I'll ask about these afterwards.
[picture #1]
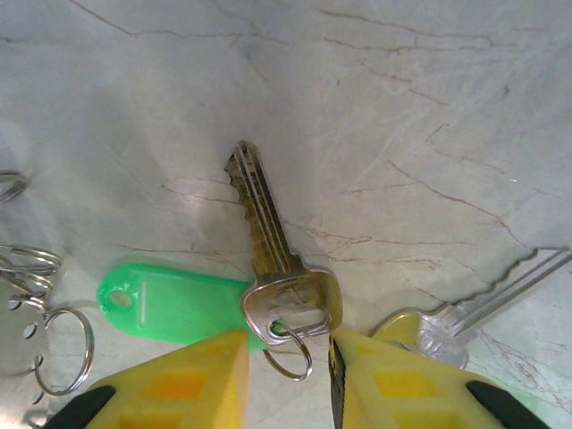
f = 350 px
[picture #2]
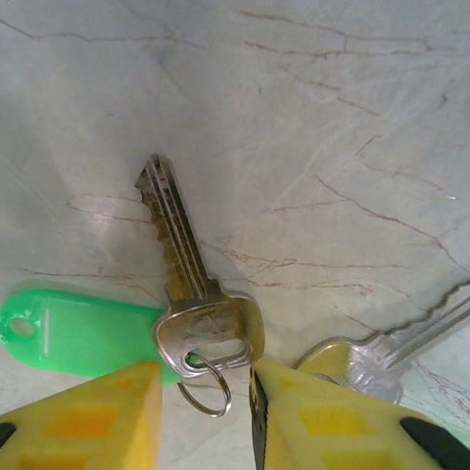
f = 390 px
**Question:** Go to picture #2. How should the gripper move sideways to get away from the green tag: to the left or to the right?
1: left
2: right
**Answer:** 2: right

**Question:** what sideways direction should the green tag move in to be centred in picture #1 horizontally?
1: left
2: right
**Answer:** 2: right

